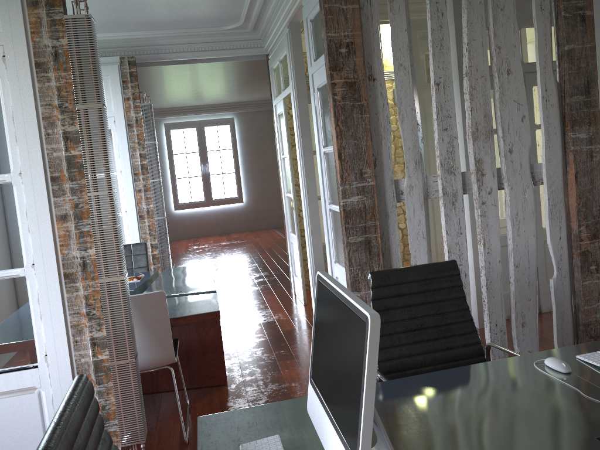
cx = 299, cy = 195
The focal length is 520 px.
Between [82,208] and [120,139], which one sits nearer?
[82,208]

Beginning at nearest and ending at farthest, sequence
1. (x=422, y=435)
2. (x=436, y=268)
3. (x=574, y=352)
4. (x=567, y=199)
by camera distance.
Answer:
(x=422, y=435) → (x=574, y=352) → (x=436, y=268) → (x=567, y=199)

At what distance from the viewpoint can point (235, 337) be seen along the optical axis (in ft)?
15.5

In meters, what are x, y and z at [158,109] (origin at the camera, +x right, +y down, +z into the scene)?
(-3.16, -1.92, 11.59)

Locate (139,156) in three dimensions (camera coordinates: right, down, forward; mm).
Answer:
(-1675, -415, 5403)

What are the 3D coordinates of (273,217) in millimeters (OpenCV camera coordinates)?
(-635, 516, 12356)

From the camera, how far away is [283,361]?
404 cm

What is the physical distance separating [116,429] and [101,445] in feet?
3.97

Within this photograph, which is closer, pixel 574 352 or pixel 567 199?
pixel 574 352

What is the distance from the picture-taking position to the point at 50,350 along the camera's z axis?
238 cm

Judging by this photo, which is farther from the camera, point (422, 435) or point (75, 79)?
point (75, 79)

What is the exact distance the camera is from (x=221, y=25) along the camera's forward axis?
535 centimetres

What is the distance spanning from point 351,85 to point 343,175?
44cm

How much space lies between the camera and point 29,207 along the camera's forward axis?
2.34m

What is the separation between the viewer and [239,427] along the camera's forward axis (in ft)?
5.32

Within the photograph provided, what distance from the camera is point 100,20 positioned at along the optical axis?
4.77 meters

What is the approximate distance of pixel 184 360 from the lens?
12.1 feet

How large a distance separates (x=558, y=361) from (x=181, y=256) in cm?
839

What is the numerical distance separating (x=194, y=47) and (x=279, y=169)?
5.54ft

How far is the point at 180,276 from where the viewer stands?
441 centimetres

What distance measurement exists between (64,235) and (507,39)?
7.84ft

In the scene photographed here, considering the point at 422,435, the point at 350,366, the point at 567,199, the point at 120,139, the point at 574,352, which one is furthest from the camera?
the point at 120,139

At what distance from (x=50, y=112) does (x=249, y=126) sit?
989 centimetres
